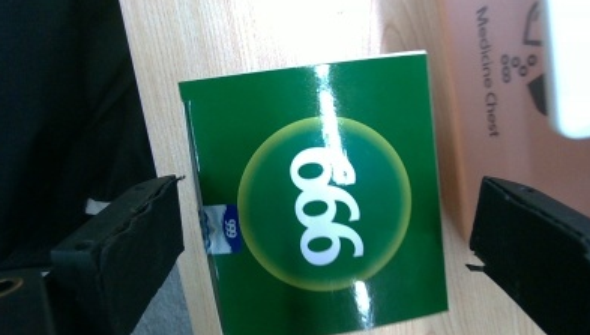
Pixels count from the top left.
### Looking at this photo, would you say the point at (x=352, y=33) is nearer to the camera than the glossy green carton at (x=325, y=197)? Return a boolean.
False

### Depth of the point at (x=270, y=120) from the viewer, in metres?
Approx. 0.096 metres.

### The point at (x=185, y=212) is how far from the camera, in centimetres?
Approx. 17.5 centimetres.

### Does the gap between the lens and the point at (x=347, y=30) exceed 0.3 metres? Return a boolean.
False

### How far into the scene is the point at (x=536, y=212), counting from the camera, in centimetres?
Approx. 6.9 centimetres.

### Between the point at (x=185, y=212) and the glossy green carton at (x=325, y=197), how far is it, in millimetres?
Approx. 103 millimetres.

